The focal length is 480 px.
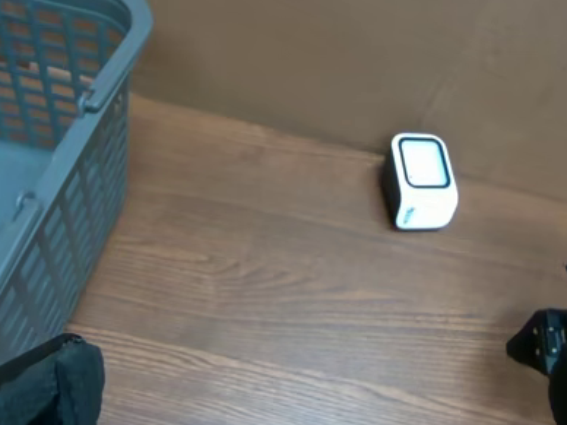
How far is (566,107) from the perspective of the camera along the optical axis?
638 millimetres

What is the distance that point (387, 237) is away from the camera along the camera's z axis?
683mm

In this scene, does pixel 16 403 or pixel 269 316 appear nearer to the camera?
pixel 16 403

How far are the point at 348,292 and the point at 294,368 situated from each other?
12.4cm

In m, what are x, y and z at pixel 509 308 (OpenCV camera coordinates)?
(0.316, 0.135, 0.644)

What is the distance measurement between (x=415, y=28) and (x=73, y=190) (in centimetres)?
44.8

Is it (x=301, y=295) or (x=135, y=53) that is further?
(x=301, y=295)

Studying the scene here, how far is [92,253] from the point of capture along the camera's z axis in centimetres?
52.3

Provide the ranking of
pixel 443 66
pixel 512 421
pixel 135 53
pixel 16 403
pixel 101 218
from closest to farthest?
pixel 16 403, pixel 135 53, pixel 101 218, pixel 512 421, pixel 443 66

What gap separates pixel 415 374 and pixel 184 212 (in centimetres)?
36.2

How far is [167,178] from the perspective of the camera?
0.68m

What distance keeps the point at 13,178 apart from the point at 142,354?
29.2 cm

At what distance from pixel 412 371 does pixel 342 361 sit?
0.09 metres

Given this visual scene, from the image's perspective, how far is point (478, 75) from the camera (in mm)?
626

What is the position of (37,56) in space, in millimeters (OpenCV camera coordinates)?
(-264, -169, 524)

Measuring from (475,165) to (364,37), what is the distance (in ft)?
0.98

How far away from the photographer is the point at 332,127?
2.491 ft

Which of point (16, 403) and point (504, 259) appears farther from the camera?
point (504, 259)

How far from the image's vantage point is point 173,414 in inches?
20.15

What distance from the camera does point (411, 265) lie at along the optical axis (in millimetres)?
661

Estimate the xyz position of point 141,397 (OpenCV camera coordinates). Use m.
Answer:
(-0.148, 0.194, 0.516)

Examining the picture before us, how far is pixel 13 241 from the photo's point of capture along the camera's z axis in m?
0.31

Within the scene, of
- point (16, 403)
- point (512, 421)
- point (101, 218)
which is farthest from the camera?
point (512, 421)
